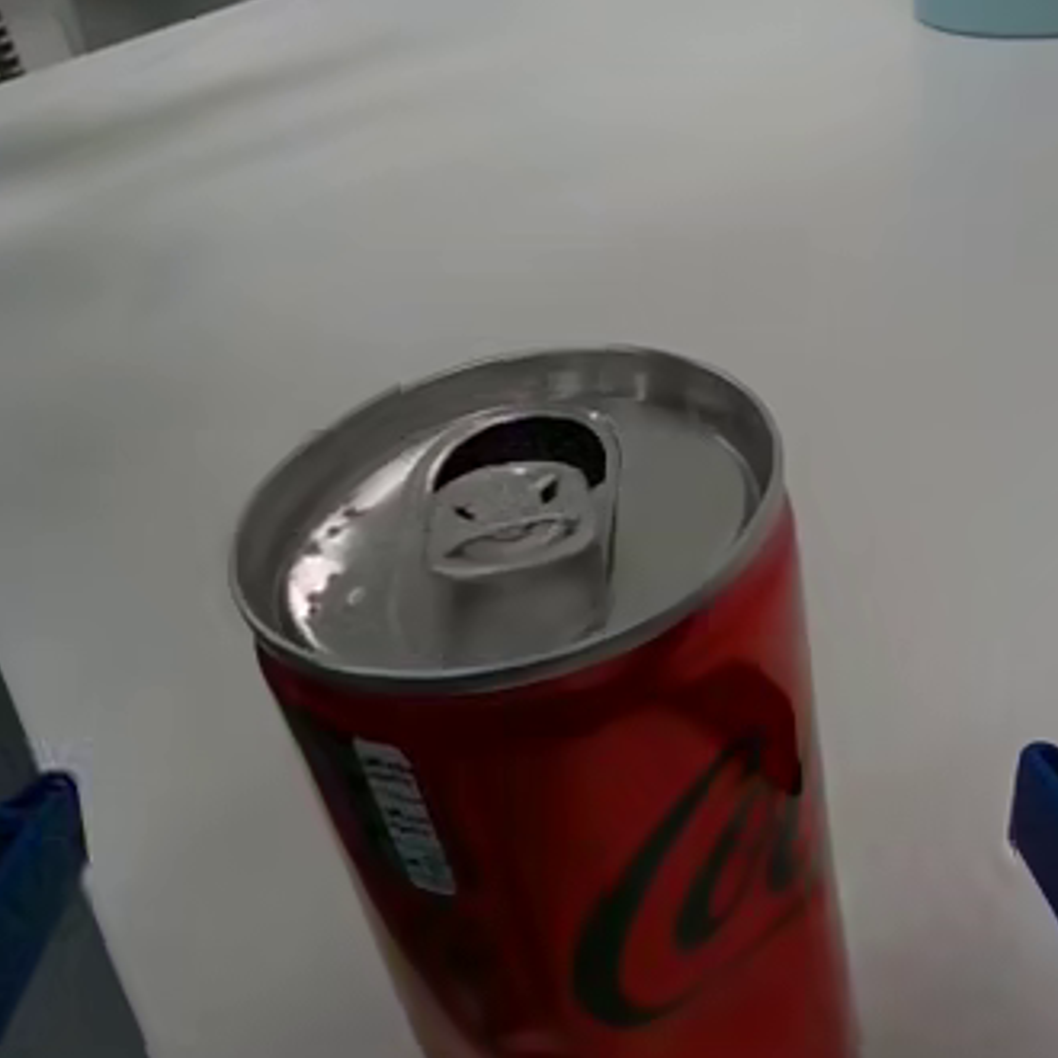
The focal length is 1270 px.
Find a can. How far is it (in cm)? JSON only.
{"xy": [575, 819], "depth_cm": 10.4}
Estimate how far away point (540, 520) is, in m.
0.115
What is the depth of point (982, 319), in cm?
33.2
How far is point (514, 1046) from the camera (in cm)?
12.1
